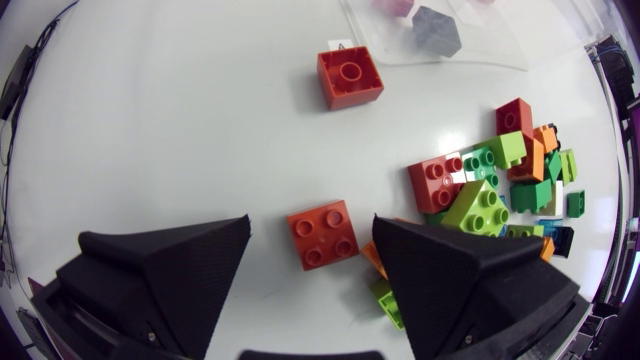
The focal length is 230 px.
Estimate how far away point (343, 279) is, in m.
0.127
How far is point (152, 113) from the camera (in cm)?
14.0
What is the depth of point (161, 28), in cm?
15.2
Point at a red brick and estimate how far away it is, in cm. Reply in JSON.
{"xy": [322, 235], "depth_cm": 11.2}
